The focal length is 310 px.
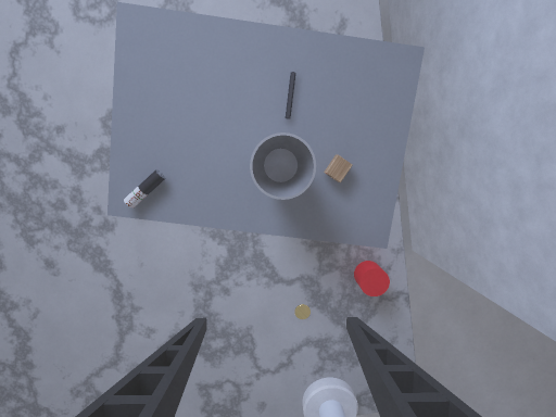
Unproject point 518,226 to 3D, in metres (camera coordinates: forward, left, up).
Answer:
(0.693, -0.538, -0.040)

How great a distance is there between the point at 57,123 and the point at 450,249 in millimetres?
1063

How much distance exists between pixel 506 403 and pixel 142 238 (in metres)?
1.784

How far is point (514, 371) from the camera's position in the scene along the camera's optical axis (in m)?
1.395

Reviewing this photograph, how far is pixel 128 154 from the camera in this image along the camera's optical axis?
454mm

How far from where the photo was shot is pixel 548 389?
55.60 inches

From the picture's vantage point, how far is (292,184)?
427 millimetres

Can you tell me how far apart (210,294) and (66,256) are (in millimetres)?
226

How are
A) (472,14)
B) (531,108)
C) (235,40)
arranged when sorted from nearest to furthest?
(235,40)
(531,108)
(472,14)

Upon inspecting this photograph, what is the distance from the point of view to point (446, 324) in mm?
1352

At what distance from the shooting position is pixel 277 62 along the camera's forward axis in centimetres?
43.9

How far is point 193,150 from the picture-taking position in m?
0.455

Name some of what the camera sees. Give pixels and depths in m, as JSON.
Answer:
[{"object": "coin", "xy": [302, 312], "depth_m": 0.496}, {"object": "cylinder", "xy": [371, 278], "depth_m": 0.454}, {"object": "cup", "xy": [282, 165], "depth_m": 0.457}, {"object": "battery", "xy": [144, 189], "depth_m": 0.444}, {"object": "block", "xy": [338, 168], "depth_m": 0.445}]

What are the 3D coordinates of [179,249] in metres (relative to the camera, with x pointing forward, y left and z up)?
(0.478, 0.152, -0.063)

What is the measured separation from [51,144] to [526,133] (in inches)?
33.76

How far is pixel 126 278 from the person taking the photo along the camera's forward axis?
1.585 ft

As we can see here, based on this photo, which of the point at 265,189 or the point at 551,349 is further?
the point at 551,349

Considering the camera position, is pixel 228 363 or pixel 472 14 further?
pixel 472 14
